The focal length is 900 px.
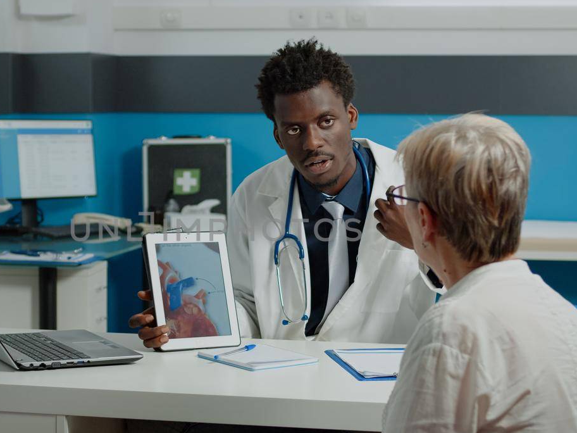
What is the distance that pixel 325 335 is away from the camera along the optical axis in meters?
2.00

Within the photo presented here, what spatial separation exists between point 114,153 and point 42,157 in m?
0.59

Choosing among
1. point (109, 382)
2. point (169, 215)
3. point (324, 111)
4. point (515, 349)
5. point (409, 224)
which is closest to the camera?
point (515, 349)

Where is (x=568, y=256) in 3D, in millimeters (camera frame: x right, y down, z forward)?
(1085, 157, 3597)

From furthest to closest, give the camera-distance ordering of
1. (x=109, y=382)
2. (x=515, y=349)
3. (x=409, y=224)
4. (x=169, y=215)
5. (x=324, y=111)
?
(x=169, y=215), (x=324, y=111), (x=109, y=382), (x=409, y=224), (x=515, y=349)

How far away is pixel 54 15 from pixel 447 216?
3222mm

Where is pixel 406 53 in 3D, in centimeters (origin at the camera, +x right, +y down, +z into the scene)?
(53, -74, 417)

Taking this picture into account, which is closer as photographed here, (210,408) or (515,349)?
(515,349)

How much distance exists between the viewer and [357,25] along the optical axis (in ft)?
13.6

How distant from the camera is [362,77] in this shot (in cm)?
415

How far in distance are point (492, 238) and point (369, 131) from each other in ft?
10.3

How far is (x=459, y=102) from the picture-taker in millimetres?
4143

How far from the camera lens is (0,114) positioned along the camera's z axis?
13.1 ft

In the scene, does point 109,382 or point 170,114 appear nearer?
point 109,382

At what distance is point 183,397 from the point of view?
137 cm

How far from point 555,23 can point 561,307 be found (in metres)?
3.26

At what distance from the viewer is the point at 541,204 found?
4.13 m

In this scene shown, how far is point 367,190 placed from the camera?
2.09m

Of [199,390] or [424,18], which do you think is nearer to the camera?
[199,390]

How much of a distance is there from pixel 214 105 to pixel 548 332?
333 centimetres

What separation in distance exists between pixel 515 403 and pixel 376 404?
1.21 feet

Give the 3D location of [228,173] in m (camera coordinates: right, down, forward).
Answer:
(-0.27, -0.19, 4.06)

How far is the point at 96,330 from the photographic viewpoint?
11.3 ft
